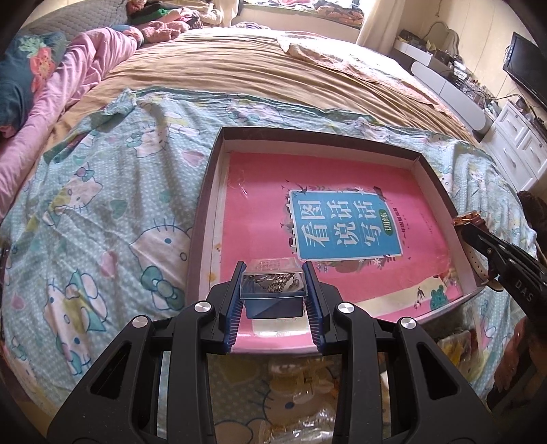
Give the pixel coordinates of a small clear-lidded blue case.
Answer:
[272, 290]

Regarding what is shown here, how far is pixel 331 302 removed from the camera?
0.271 ft

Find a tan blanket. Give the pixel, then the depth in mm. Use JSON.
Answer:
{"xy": [260, 68], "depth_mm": 458}

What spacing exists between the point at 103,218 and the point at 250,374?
0.221m

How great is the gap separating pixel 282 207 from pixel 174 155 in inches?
5.63

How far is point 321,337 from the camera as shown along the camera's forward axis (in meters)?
0.066

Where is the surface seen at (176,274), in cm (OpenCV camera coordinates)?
(-8.3, 4.8, 16.2)

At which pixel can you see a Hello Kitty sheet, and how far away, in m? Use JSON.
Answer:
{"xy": [96, 212], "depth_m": 0.186}

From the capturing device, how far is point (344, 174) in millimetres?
256

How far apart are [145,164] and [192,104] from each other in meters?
0.176

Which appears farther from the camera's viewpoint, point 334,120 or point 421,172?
point 334,120

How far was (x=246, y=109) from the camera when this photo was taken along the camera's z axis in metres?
0.320

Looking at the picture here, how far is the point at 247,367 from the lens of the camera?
0.129 meters

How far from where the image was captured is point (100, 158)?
0.234 metres

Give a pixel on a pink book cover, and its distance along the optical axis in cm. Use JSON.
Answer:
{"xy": [260, 205], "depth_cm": 21.3}

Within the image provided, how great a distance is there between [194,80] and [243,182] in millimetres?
365

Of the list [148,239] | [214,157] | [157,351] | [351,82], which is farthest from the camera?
[351,82]

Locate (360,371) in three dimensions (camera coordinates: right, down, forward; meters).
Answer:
(0.026, 0.045, 0.046)

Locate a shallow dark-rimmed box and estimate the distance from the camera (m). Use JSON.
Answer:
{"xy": [424, 161], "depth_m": 0.259}

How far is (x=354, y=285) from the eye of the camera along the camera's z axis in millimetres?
175

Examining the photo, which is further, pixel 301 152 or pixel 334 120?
pixel 334 120

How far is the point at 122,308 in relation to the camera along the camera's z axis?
13.2 cm
